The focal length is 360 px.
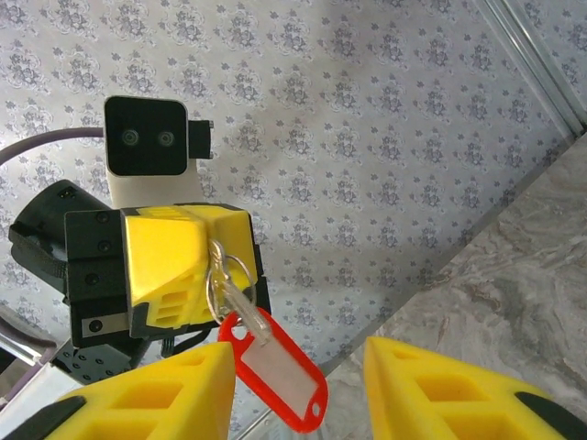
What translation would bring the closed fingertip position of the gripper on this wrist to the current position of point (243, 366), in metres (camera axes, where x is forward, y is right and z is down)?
(0.016, -0.017, 0.009)

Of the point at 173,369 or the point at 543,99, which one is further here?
the point at 543,99

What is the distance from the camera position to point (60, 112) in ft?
1.910

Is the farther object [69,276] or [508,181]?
[508,181]

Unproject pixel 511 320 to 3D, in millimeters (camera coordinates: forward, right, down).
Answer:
(498, 304, 140)

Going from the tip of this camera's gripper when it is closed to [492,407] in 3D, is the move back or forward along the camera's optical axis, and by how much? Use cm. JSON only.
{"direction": "back", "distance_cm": 3.4}

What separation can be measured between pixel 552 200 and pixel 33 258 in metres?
0.710

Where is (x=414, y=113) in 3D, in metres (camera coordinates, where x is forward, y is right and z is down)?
(0.661, 0.221, -0.199)

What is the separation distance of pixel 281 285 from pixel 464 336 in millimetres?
334

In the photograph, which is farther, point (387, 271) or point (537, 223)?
point (387, 271)

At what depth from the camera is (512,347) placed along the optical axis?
470 millimetres

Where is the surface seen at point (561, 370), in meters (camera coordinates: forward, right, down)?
(0.408, 0.308, 0.173)

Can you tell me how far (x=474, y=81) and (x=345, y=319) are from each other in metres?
0.527

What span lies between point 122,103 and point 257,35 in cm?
48.0

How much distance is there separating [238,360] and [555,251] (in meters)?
0.579

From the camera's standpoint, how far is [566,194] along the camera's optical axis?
0.583 m

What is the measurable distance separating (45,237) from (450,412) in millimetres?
258

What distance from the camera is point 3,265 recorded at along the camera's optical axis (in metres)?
0.628

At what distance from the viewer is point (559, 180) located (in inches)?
24.26

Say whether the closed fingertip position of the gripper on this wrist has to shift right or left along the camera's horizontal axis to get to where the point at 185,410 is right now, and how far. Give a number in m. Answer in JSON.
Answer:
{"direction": "left", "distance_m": 0.020}

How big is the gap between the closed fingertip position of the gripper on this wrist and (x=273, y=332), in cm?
2.5

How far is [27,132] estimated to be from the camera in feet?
1.912

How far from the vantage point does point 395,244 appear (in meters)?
0.721

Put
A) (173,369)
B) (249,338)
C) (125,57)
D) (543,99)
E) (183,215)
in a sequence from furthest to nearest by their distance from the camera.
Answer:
(543,99)
(125,57)
(183,215)
(249,338)
(173,369)

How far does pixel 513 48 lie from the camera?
64.6 centimetres

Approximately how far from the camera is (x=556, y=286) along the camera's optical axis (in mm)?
485

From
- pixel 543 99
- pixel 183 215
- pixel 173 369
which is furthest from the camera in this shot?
pixel 543 99
